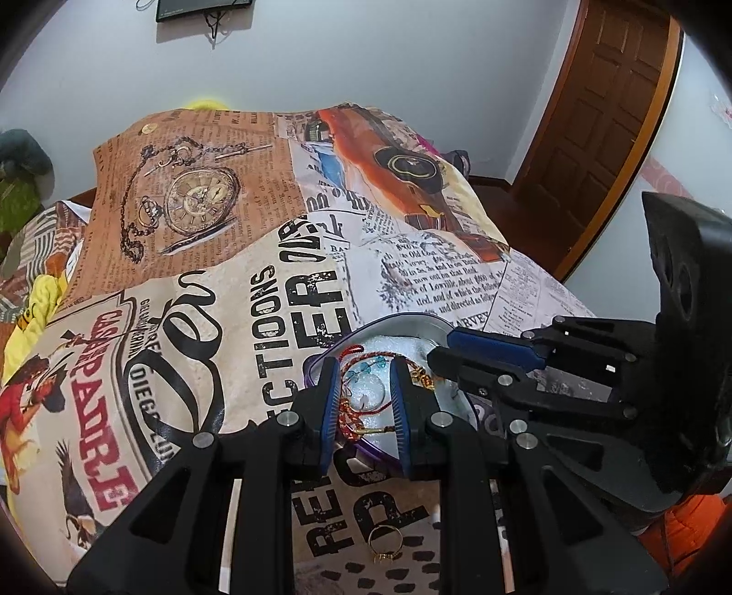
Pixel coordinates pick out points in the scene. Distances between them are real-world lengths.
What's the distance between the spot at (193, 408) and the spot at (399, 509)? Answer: 14.6 centimetres
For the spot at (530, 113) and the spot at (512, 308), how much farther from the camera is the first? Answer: 123.2 centimetres
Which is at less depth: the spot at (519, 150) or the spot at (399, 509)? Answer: the spot at (399, 509)
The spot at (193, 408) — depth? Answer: 15.3 centimetres
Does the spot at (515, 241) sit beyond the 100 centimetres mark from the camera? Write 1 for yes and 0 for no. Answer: 1
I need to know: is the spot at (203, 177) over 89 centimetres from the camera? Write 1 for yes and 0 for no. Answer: 0
